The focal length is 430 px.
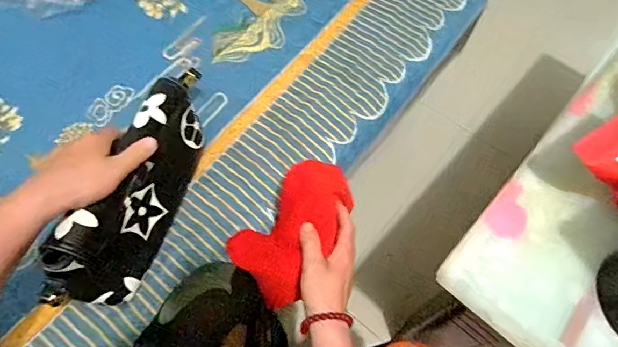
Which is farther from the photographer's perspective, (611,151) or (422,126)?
(422,126)

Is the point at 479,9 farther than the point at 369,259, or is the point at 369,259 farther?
the point at 369,259

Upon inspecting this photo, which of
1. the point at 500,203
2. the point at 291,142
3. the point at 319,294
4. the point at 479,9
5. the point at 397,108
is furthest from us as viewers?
the point at 479,9

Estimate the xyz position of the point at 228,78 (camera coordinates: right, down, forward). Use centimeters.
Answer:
(-13.4, -15.9, 71.3)

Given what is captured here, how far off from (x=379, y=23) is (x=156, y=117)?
0.456 metres

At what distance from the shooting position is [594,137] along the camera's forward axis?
476mm

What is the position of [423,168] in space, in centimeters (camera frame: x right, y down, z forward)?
(30.3, -1.2, 112.4)

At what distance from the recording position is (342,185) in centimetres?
56.0

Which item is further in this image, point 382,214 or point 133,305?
point 382,214

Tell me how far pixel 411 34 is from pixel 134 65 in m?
0.506

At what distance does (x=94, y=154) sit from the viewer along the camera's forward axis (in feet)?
1.423

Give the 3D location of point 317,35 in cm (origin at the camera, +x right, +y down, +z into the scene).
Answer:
(1.5, -24.8, 76.4)

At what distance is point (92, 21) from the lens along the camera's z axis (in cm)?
76.2

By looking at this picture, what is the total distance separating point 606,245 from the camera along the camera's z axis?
1.735 ft

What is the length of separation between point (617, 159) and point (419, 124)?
71.6 cm

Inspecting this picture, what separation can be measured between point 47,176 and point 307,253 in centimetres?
27.2

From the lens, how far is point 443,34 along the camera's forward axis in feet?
2.531

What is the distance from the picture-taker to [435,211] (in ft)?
3.497

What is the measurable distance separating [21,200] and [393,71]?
1.862 feet

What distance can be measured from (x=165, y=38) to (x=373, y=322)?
2.343 ft

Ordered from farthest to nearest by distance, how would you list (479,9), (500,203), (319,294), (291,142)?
(479,9) > (291,142) > (500,203) > (319,294)

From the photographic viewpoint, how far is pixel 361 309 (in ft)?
3.109

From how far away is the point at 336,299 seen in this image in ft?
1.527
